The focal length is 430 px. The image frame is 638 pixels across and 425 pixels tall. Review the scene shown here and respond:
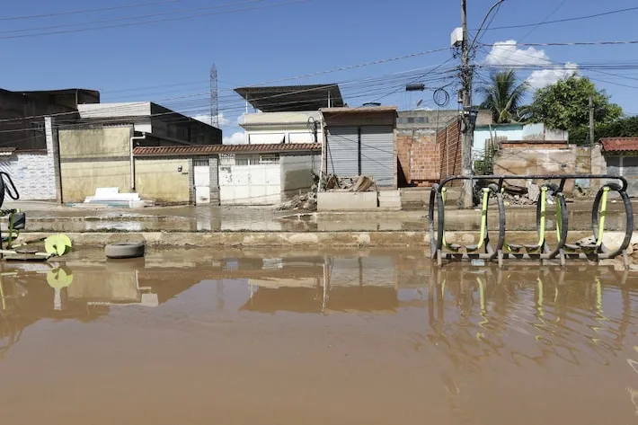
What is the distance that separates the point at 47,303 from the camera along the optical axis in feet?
20.9

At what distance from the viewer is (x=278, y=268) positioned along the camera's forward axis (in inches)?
334

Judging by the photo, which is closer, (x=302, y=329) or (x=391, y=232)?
(x=302, y=329)

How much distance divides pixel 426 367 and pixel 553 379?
3.50ft

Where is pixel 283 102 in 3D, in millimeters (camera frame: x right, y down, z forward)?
(-2493, -7698, 30469)

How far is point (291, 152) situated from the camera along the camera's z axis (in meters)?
23.7

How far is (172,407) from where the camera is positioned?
11.1 feet

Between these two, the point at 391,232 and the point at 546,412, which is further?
the point at 391,232

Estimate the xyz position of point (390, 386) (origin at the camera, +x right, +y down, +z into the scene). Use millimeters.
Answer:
(603, 1471, 3660)

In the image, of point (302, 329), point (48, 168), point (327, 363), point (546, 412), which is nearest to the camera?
point (546, 412)

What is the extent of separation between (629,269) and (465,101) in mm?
10856

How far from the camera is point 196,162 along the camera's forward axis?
24578 millimetres

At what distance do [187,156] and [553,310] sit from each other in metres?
22.1

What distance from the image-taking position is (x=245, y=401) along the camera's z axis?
3.48 metres

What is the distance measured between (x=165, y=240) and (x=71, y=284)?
3377mm

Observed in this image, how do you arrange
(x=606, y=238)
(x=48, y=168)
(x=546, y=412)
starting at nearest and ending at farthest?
(x=546, y=412) < (x=606, y=238) < (x=48, y=168)

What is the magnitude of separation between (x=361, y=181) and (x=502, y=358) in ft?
49.8

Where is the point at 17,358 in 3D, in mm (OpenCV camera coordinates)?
(-3064, 1480, 4410)

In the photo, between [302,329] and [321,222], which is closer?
[302,329]

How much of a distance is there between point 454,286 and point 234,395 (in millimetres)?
4368

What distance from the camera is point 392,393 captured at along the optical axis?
3564mm

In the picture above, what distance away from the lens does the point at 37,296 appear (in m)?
6.73

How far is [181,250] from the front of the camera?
10508 millimetres
